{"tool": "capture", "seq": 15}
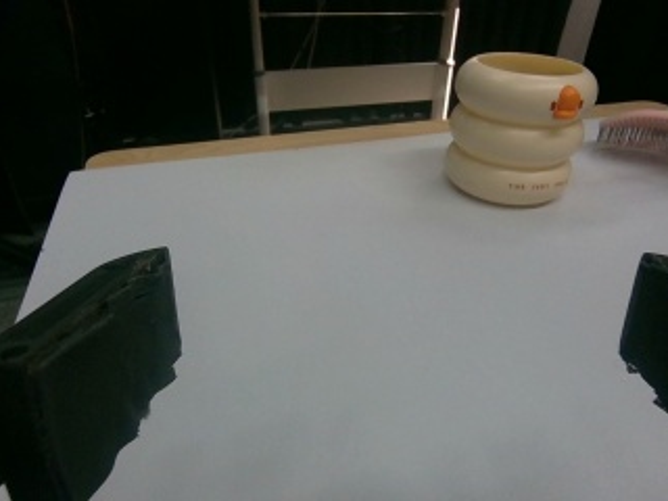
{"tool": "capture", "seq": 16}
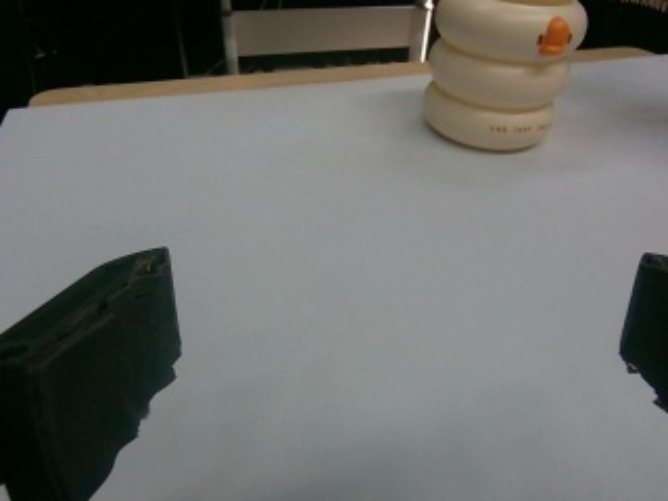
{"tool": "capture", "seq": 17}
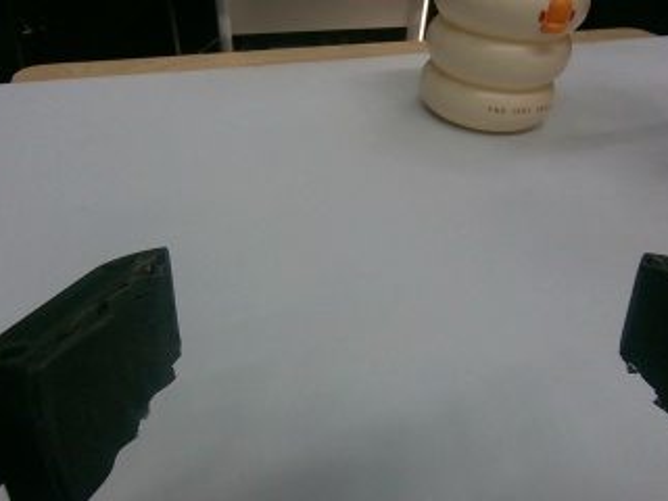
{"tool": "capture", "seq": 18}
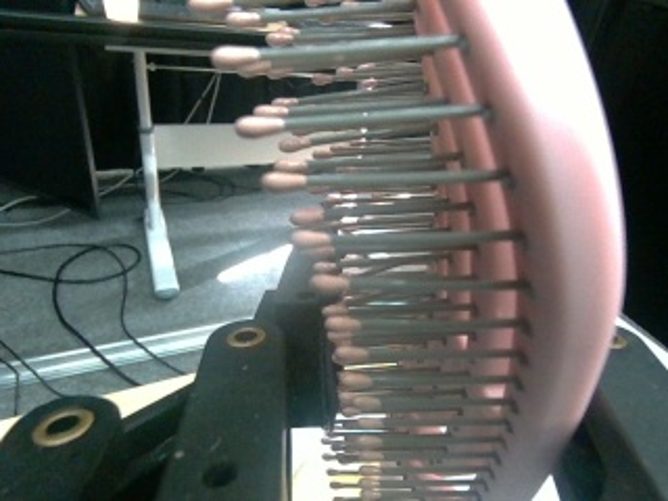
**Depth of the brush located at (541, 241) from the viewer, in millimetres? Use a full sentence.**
Seen from the camera, the brush located at (541, 241) lies at a depth of 51mm.

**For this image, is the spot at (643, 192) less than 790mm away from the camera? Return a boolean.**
False

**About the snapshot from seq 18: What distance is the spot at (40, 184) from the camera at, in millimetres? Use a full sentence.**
Relative to the camera, the spot at (40, 184) sits at a depth of 1527mm.

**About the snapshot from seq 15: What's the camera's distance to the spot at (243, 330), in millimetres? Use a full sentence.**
The image puts the spot at (243, 330) at a depth of 240mm.

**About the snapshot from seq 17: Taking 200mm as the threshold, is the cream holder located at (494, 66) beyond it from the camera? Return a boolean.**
True

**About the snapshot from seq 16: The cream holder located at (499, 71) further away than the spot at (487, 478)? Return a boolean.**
True

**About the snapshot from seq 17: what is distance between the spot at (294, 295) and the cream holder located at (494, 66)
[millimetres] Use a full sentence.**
The straight-line distance between the spot at (294, 295) and the cream holder located at (494, 66) is 205mm.

